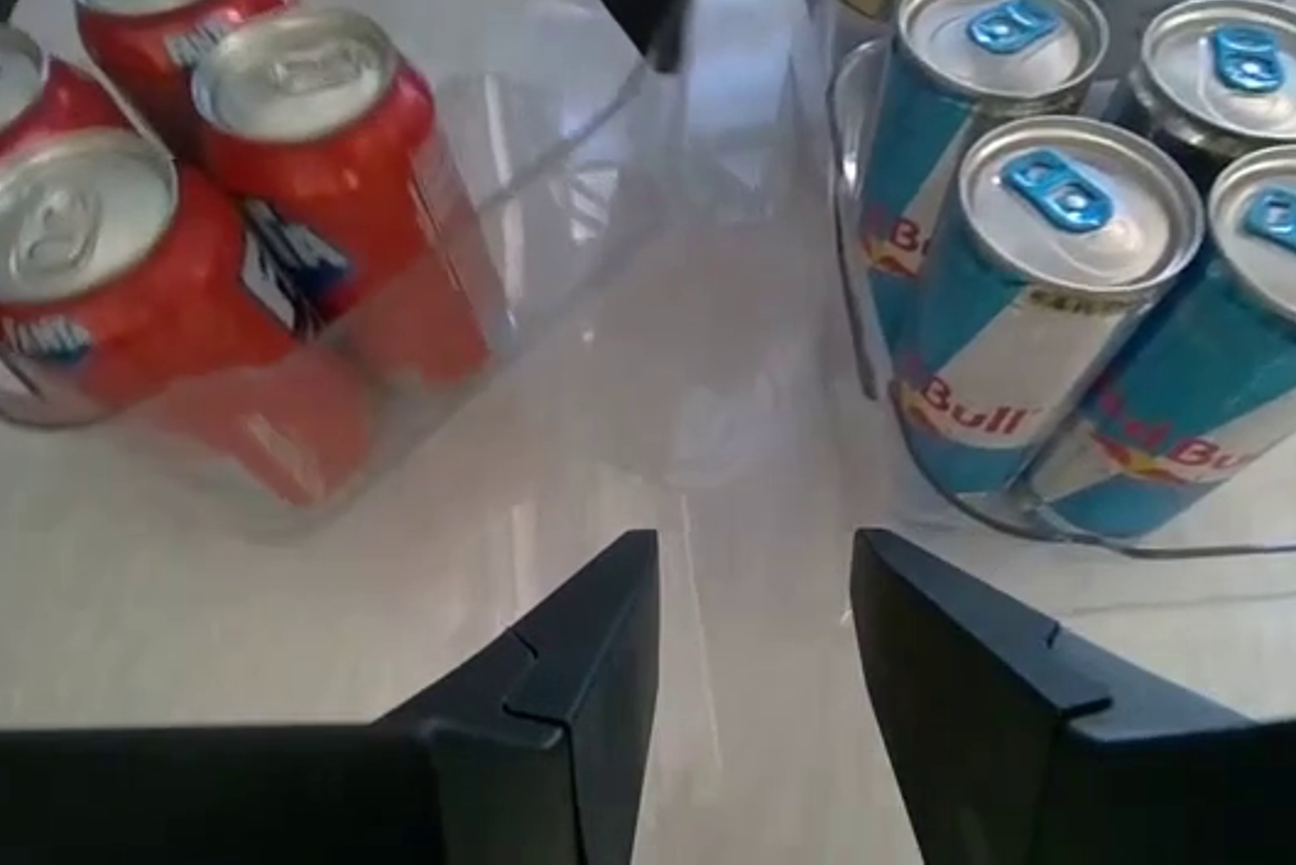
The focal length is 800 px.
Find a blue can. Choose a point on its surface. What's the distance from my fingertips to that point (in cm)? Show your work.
Where the fingertips would meet: at (768, 564), depth ≈ 10.9 cm
Blue can: at (1071, 231), depth ≈ 17.1 cm
Forward = object depth - fingertip depth = 17.1 - 10.9 = 6.2 cm
Right of the fingertips ≈ 7.2 cm
Down from the fingertips ≈ -6.1 cm
Total distance = sqrt(forward^2 + right^2 + down^2) = sqrt(6.2^2 + 7.2^2 + (-6.1)^2) = 11.3 cm
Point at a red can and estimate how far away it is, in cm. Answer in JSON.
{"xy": [113, 265], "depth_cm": 18.0}
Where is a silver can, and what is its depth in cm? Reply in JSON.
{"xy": [1245, 82], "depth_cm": 19.1}
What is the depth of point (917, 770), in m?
0.084
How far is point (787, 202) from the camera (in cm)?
36.1
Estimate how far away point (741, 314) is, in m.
0.331
